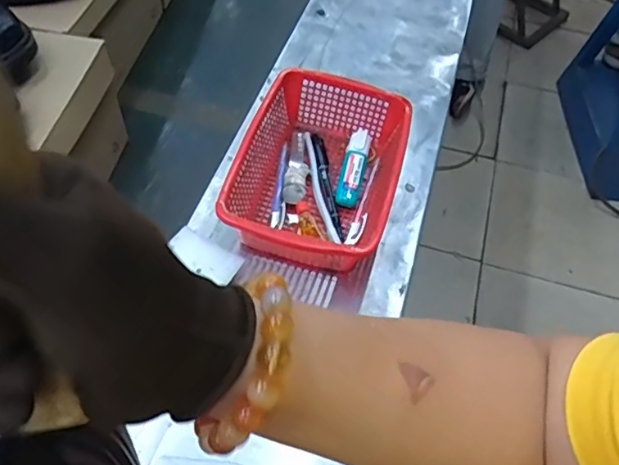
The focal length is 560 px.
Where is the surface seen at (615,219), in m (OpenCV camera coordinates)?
(0.881, -0.037, 1.609)

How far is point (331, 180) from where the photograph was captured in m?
0.610

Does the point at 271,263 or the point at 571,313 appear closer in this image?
the point at 271,263

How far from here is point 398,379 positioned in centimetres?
22.4

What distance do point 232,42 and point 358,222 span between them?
1.274ft

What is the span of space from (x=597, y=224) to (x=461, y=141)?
18.26 inches

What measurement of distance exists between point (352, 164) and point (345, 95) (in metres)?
0.081

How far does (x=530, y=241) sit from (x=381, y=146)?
110.5 centimetres

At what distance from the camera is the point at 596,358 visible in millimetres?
245

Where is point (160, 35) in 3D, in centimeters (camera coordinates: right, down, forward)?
(-20.7, -27.3, 77.5)

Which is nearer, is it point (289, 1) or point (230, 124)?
point (230, 124)

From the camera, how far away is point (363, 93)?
2.010ft

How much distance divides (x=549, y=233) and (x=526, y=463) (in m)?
1.473

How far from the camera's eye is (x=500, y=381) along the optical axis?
251 mm

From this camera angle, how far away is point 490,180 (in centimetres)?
168.8

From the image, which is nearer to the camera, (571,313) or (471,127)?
(571,313)

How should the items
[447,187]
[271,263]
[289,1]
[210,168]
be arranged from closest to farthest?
[271,263] < [210,168] < [289,1] < [447,187]

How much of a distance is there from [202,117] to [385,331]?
20.03 inches

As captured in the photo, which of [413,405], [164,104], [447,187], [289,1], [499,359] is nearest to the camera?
[413,405]

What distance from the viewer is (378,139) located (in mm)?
633

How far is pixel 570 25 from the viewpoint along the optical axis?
2214mm

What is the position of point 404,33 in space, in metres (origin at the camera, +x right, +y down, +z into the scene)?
(0.135, -0.284, 0.794)

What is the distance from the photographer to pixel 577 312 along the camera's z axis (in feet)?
4.631
